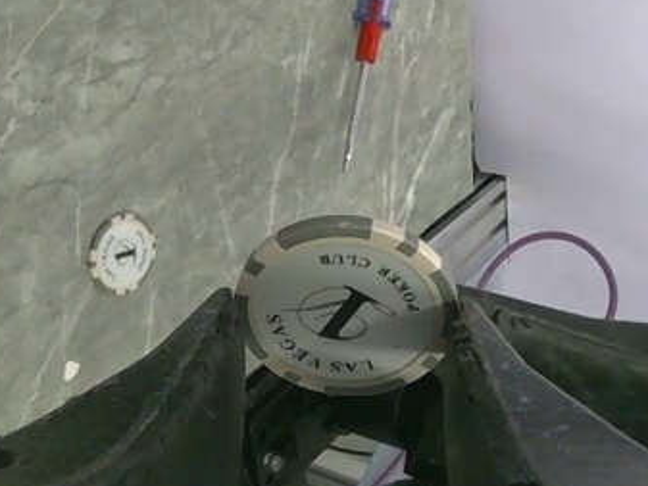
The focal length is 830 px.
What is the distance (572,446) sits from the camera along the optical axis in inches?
3.16

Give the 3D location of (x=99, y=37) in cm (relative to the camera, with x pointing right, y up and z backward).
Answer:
(-10.1, 9.3, -38.1)

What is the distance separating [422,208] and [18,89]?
37.6cm

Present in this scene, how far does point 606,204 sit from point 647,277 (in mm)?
76

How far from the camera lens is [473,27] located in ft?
2.389

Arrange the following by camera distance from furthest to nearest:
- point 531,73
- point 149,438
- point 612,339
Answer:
point 531,73 > point 612,339 > point 149,438

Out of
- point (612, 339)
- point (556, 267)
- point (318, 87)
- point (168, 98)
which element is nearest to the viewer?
point (612, 339)

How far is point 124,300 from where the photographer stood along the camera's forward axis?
1.385 feet

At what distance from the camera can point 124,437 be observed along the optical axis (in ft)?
0.277

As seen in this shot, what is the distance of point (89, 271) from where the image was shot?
40.1cm

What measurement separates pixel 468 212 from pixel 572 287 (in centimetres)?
14.0

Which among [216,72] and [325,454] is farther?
[325,454]

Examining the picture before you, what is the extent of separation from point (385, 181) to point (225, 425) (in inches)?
19.88

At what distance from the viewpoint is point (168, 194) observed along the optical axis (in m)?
0.434

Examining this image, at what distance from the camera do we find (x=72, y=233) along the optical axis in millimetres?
389

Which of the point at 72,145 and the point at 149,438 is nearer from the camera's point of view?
the point at 149,438

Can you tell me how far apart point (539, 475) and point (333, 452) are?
53.9 centimetres

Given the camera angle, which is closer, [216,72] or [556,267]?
[216,72]

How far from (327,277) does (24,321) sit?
10.50 inches

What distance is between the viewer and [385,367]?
155 millimetres

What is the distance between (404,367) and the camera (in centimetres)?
15.4

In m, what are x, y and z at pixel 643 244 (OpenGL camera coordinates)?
(0.283, -0.002, -0.716)

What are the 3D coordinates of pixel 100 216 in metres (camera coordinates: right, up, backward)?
(-0.104, 0.013, -0.401)
